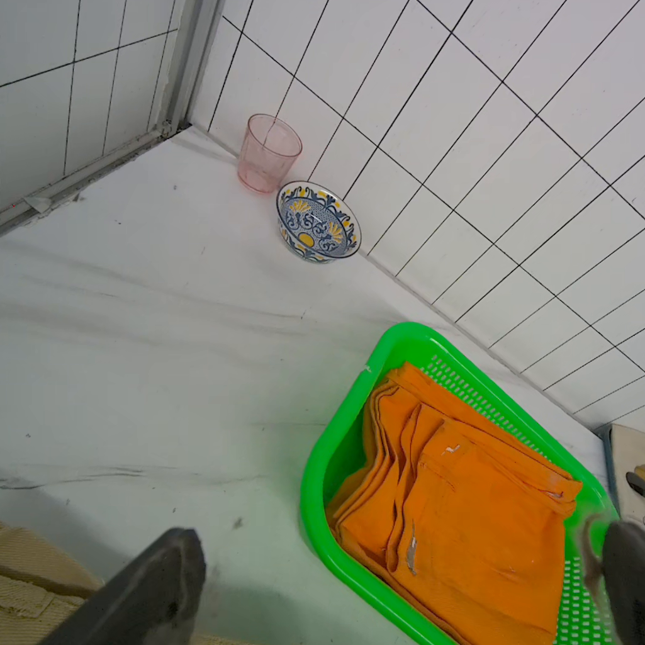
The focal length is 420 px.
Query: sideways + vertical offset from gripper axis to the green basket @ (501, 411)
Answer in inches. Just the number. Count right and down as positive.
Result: (5.8, 9.7)
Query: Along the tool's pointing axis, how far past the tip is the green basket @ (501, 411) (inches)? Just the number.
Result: 12.7
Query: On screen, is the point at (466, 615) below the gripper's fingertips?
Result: yes
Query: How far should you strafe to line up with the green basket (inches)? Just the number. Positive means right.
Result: 5.8
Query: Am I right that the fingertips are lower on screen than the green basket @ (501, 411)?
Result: yes
